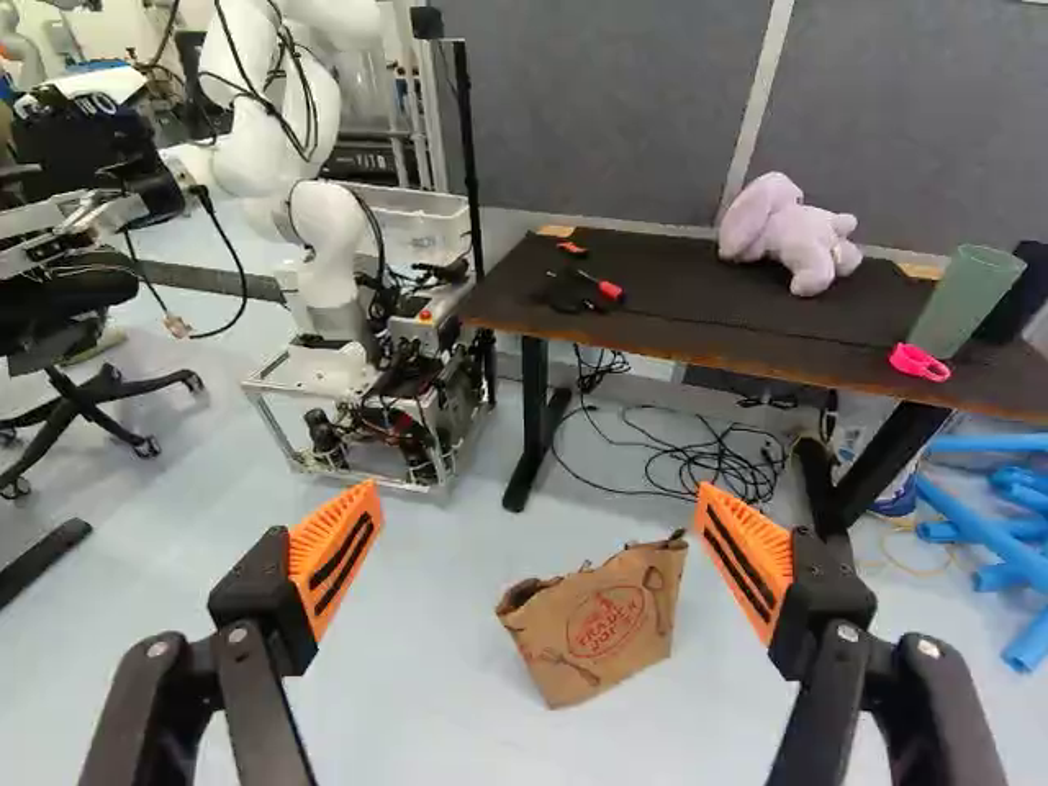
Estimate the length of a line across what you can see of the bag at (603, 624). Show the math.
True span: about 33.3 cm
Opposite edges: (520, 653), (677, 599)
Apparent span = sqrt((677 - 520)^2 + (653 - 599)^2) = 166 px
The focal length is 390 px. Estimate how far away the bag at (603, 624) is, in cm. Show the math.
Distance from the camera = focal length * true span / apparent span = 390 * 33.3 / 166 = 78.2 cm
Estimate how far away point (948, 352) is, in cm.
64.2
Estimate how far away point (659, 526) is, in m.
1.145
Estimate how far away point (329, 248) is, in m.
0.741
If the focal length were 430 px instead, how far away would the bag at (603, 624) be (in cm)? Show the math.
Distance from the camera = focal length * true span / apparent span = 430 * 33.3 / 166 = 86.3 cm
